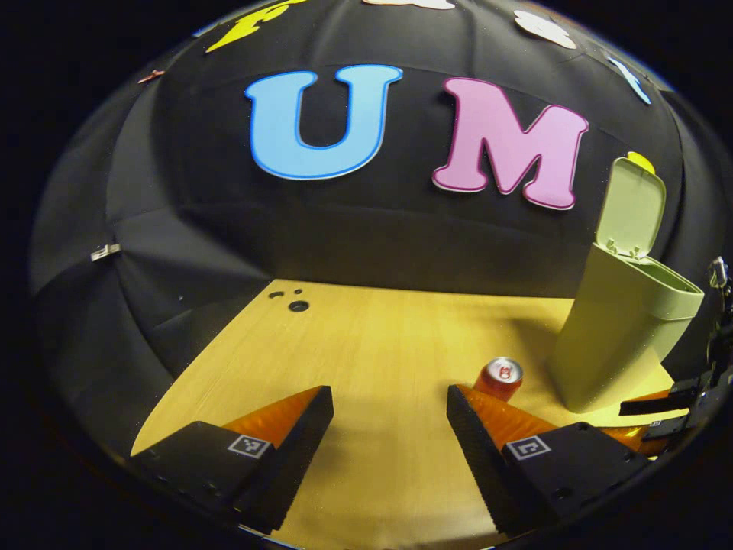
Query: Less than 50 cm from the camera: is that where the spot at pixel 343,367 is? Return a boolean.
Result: True
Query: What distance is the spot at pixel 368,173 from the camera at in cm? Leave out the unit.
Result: 46.3
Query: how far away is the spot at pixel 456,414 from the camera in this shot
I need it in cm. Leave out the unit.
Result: 11.8
